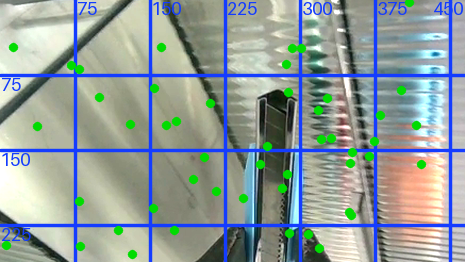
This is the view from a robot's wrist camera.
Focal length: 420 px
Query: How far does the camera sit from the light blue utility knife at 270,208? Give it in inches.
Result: 5.0
